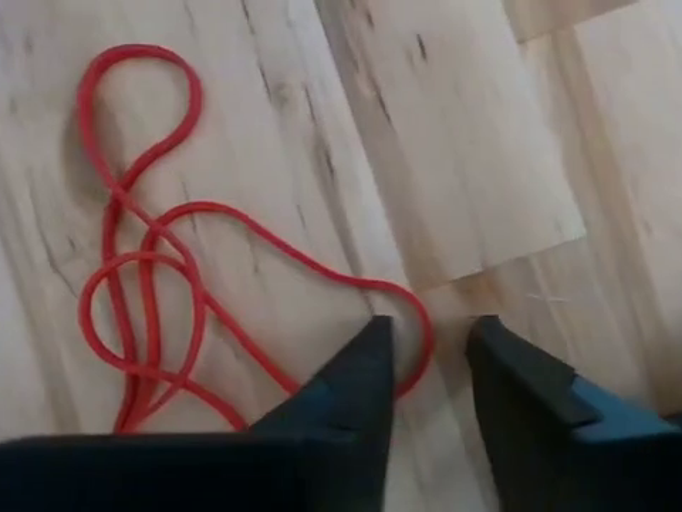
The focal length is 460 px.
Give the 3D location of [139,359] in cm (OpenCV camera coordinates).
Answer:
(-4.7, 2.4, 11.4)

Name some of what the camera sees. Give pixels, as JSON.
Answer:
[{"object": "long red band", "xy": [144, 285]}]

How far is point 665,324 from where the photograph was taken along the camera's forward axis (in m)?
0.096

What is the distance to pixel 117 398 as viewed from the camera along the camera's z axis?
11.5cm

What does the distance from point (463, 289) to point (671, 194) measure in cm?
5.2

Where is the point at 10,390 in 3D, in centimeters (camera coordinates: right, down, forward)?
(-7.8, 3.2, 11.9)

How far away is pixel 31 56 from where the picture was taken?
0.122 metres

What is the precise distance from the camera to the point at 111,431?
0.115 meters

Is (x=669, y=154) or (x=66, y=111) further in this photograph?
(x=66, y=111)

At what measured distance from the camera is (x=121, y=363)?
0.113 m

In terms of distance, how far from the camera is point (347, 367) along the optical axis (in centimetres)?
7.6

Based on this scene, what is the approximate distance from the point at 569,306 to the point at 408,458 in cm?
5.0

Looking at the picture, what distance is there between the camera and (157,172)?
0.115m

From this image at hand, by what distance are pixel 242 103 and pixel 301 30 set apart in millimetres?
22

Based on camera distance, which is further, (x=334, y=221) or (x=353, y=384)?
(x=334, y=221)

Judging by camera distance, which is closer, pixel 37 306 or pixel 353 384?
pixel 353 384

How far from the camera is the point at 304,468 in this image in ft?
0.116

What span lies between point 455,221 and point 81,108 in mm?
94
